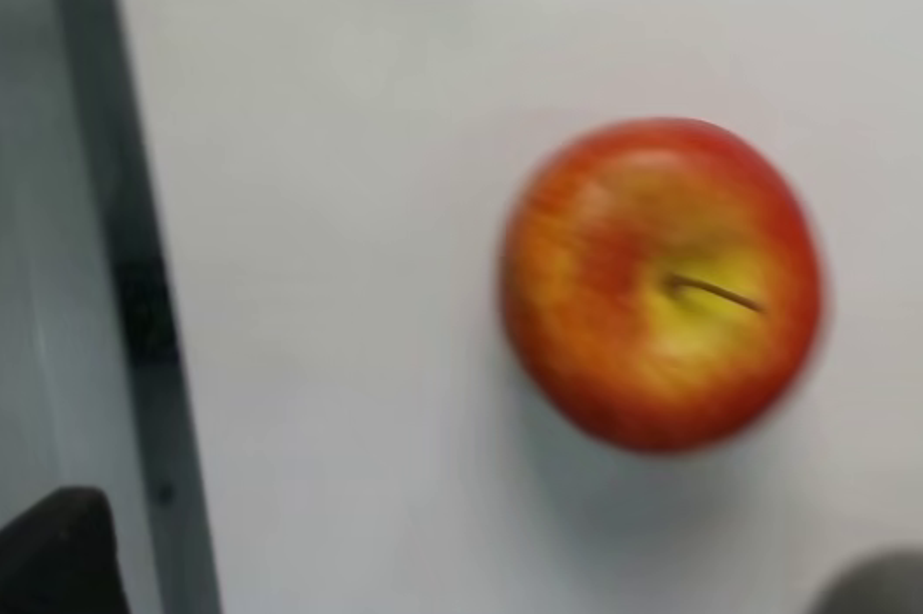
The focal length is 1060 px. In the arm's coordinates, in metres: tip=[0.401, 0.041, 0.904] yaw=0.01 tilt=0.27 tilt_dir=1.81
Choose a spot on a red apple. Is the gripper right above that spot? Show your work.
Red apple: at (663, 283)
Where the gripper would land: (536, 298)
Gap right in the picture ≈ 0.028 m
Gap up in the picture ≈ 0.005 m
Picture right, in the arm's axes = (cos(yaw), sin(yaw)) = (cos(0.01), sin(0.01)) = (1.000, 0.010)
Picture up, in the arm's axes = (-sin(yaw), cos(yaw)) = (-0.010, 1.000)
Move = gap right · picture right + gap up · picture up = 0.028 · (1.000, 0.010) + 0.005 · (-0.010, 1.000) = (0.028, 0.005) m
New position = tip + move = (0.401, 0.041) + (0.028, 0.005) = (0.429, 0.046) m
Length of the move = √(0.028² + 0.005²) = 0.028 m
Lined up (within 0.02 m)? 0.028 ≥ 0.02, so no
